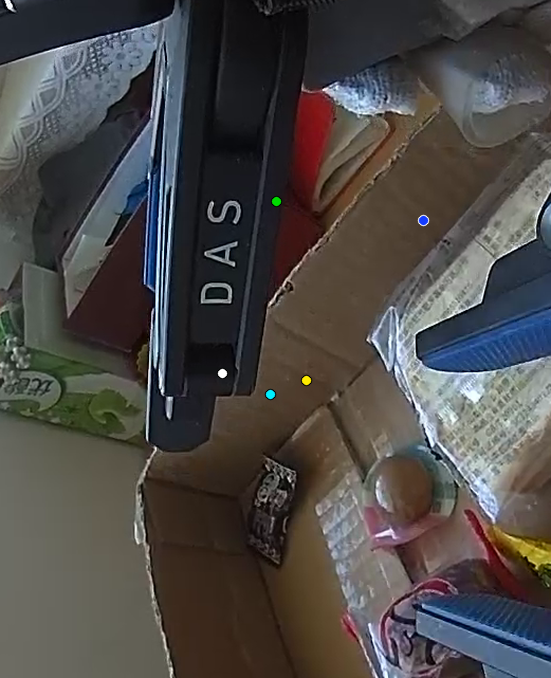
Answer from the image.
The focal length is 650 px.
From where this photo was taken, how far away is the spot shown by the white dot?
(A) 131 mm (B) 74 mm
A
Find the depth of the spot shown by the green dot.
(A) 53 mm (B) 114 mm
B
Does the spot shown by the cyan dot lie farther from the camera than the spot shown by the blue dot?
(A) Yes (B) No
A
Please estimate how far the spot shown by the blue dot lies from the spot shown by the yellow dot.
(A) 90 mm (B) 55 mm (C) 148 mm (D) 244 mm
A
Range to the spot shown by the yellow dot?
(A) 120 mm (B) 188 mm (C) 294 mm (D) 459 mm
C
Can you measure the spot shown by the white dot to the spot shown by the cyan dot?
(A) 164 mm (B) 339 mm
A
